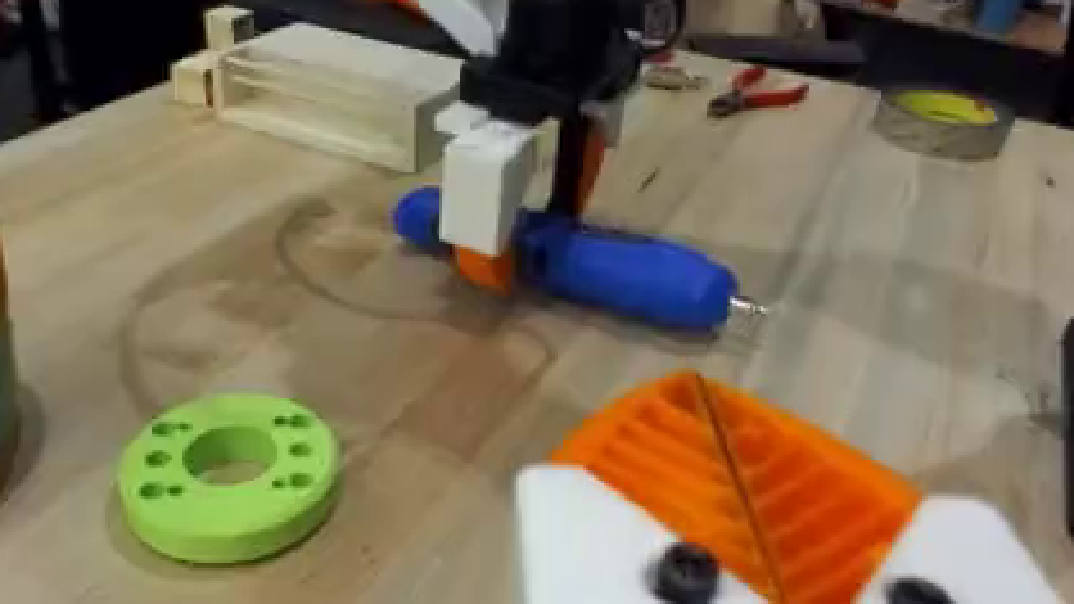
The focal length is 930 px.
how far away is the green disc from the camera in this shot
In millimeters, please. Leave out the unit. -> 359
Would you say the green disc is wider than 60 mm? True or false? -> True.
